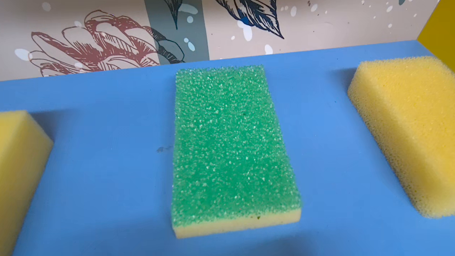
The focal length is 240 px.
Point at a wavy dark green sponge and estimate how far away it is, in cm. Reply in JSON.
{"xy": [235, 190], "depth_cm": 12.6}
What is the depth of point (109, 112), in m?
0.18
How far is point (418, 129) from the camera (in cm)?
14.9
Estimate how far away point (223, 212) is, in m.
0.12
